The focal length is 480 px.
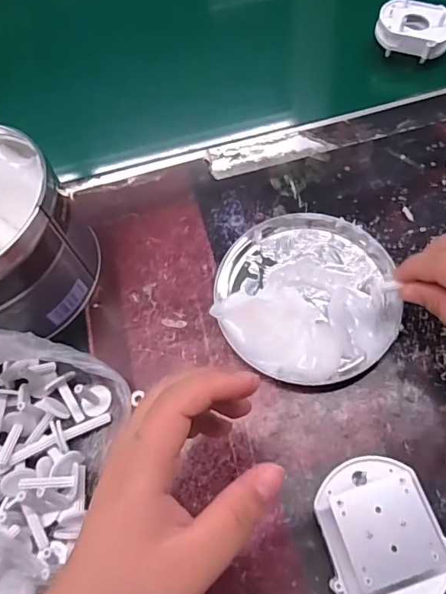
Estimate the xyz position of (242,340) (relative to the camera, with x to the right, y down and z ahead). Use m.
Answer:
(0.013, 0.027, 0.326)

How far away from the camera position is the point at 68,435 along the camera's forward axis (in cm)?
31.6

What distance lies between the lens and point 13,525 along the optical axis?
29.4 centimetres

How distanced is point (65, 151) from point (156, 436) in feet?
2.60

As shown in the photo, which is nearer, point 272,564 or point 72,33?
point 272,564

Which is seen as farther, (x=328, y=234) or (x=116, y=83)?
(x=116, y=83)

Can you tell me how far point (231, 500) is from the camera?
21.1 centimetres

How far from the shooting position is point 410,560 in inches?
9.46

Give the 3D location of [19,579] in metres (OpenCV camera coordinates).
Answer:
(-0.104, 0.143, 0.270)

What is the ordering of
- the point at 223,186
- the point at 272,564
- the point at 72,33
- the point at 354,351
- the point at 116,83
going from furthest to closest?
1. the point at 116,83
2. the point at 72,33
3. the point at 223,186
4. the point at 354,351
5. the point at 272,564

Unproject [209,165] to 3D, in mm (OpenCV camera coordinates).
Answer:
(-12, -117, 411)

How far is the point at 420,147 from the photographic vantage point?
39.6 centimetres

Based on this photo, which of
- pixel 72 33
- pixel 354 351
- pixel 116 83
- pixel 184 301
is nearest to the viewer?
pixel 354 351

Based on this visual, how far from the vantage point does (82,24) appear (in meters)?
0.71

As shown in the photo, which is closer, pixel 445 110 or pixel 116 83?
pixel 445 110

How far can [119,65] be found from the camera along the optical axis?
2.613ft

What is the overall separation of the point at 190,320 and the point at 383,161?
0.21m

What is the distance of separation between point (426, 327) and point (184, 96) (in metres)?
0.74

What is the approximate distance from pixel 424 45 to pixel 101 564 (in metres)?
0.46

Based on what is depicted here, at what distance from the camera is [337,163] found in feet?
1.30

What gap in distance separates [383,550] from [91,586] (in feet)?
0.44

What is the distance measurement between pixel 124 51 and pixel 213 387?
2.449 feet
